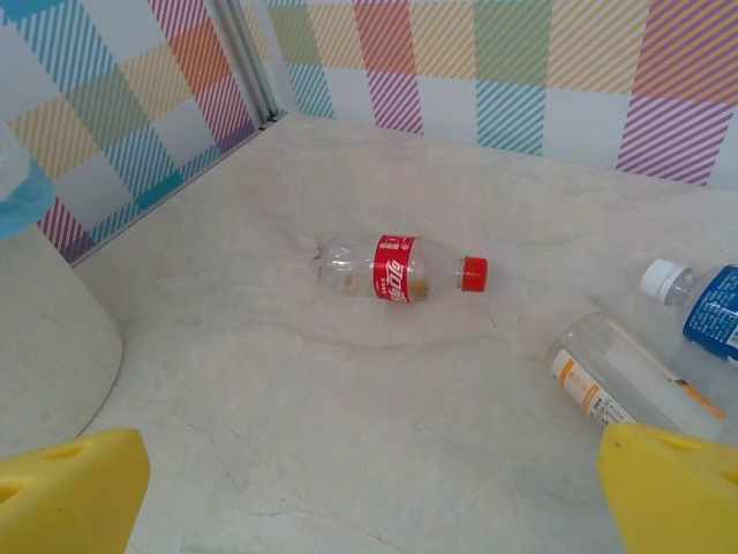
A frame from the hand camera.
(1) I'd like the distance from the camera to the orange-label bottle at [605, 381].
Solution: Around 0.295m
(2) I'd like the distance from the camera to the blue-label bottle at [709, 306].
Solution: Around 0.300m
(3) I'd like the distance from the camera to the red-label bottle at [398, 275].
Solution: Around 0.390m
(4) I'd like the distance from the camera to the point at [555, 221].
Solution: Around 0.463m
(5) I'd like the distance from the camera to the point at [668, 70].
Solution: Around 0.422m
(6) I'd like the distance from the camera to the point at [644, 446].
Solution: Around 0.079m
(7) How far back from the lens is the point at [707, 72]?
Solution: Around 0.405m
